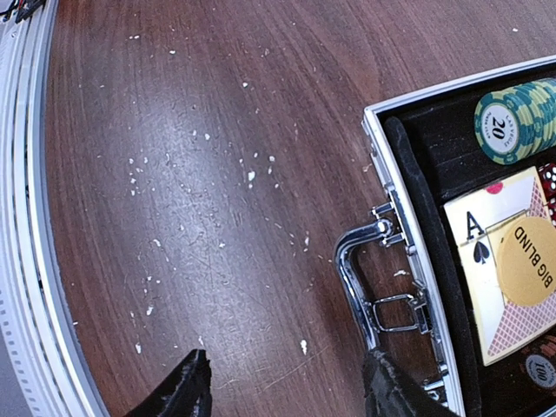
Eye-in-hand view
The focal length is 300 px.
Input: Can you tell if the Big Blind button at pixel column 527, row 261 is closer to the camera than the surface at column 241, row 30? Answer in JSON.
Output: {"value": true}
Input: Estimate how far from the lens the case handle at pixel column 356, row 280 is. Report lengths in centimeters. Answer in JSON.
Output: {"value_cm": 14.9}
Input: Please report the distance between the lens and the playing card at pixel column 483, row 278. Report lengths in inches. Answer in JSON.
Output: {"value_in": 4.7}
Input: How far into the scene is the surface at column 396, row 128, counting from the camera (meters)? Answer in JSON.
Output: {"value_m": 0.123}
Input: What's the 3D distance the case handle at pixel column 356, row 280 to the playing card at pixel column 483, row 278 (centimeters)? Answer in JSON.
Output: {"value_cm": 6.7}
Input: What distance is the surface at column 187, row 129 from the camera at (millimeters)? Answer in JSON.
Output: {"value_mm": 183}
